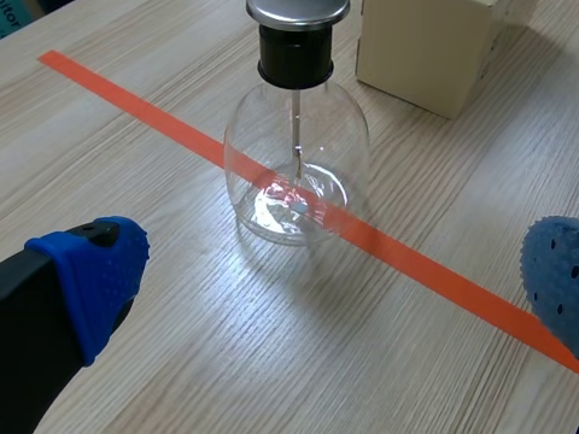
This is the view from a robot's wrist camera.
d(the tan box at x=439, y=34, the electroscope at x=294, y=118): 161mm
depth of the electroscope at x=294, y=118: 259mm
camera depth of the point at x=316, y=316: 291mm
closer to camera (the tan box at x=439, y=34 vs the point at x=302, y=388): The point at x=302, y=388
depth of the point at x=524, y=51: 447mm
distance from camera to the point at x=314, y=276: 308mm
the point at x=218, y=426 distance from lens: 256mm
